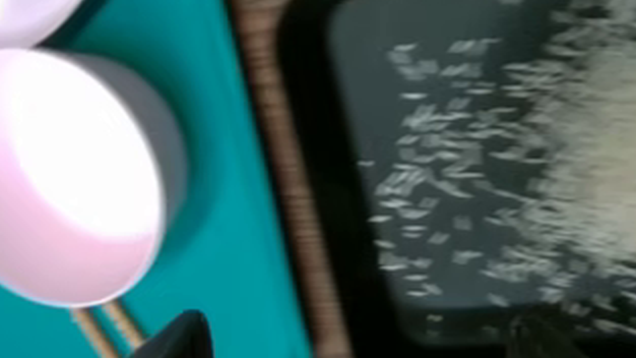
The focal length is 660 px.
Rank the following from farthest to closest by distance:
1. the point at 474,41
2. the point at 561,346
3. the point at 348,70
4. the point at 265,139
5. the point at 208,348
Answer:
the point at 265,139 > the point at 348,70 > the point at 474,41 > the point at 208,348 > the point at 561,346

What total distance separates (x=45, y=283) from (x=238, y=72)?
0.138 meters

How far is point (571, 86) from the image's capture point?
25.2 centimetres

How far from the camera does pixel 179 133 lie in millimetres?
313

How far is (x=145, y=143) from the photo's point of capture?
270 mm

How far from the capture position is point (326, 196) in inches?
11.65

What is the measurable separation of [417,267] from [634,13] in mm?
142

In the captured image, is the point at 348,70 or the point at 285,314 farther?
the point at 285,314

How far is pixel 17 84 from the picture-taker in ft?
0.996

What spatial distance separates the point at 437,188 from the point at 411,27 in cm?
7.1

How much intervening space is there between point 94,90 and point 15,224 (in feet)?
0.337

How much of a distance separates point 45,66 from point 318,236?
142 mm

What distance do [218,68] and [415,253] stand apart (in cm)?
12.2

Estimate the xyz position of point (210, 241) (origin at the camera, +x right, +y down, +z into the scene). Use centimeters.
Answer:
(-5.3, 3.0, 33.6)

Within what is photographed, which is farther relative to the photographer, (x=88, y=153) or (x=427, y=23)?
(x=88, y=153)

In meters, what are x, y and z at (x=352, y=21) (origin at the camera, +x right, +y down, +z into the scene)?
(0.015, -0.066, 0.271)

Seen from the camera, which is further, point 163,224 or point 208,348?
point 163,224

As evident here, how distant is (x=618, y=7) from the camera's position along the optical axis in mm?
236

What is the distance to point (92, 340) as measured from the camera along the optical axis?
1.245 ft

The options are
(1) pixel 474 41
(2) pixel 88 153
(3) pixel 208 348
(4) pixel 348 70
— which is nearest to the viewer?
(3) pixel 208 348

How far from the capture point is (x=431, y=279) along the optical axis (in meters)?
0.303

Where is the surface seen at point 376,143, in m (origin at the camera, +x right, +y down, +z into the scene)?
(0.026, -0.016, 0.288)

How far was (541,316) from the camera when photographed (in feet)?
0.959
